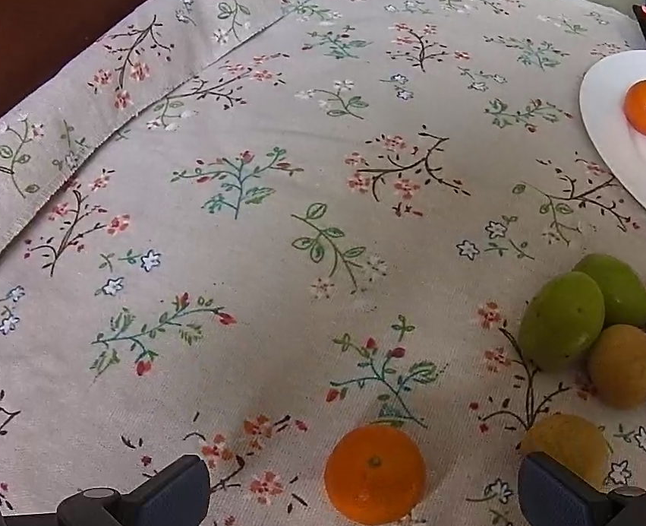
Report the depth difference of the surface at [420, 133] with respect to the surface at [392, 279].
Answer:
It's 0.053 metres farther away.
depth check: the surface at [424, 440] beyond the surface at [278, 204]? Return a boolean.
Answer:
False
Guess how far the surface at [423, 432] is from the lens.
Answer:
The surface at [423, 432] sits about 0.179 metres away.
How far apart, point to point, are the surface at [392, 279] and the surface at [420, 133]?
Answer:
Estimated: 0.090 metres.
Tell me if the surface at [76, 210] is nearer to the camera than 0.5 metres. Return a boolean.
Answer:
True
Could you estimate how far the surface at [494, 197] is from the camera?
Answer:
Its depth is about 0.245 metres.
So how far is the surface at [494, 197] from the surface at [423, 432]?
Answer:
The distance is about 0.116 metres.
